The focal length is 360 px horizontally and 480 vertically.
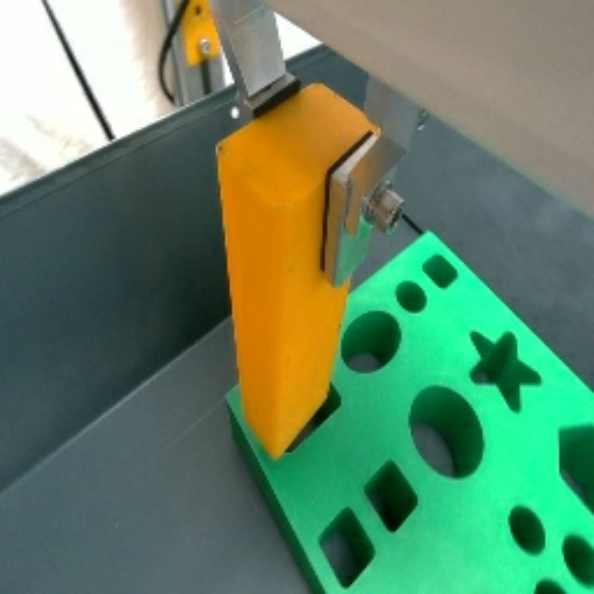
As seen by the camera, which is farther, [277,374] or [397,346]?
[397,346]

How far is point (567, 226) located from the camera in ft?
1.107

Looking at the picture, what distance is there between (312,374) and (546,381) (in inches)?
8.23

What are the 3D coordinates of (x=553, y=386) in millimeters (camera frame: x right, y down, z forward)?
(203, 52, 276)

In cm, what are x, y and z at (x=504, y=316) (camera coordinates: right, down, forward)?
(18.3, 1.3, 30.6)

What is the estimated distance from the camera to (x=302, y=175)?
11.1cm

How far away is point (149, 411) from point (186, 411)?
3.2 cm

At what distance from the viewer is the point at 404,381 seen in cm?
27.5

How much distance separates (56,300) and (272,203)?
218mm

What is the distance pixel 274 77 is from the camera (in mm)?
129

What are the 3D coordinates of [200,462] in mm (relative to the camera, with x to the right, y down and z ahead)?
(-72, 100, 291)

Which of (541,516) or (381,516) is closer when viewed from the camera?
(541,516)

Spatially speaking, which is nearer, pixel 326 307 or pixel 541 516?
pixel 326 307

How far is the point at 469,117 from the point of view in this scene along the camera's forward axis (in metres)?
0.066

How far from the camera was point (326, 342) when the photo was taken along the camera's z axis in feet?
0.588

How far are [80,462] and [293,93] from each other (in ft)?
0.913

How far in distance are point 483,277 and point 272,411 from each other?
294 mm

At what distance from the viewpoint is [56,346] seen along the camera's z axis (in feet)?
0.869

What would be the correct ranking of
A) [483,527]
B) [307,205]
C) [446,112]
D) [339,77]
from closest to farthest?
[446,112] < [307,205] < [483,527] < [339,77]

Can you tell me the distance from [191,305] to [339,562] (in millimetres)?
198

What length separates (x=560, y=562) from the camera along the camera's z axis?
0.720 feet

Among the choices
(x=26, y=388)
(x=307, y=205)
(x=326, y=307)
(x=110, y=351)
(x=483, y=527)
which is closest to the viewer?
(x=307, y=205)

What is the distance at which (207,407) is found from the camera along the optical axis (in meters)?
0.313
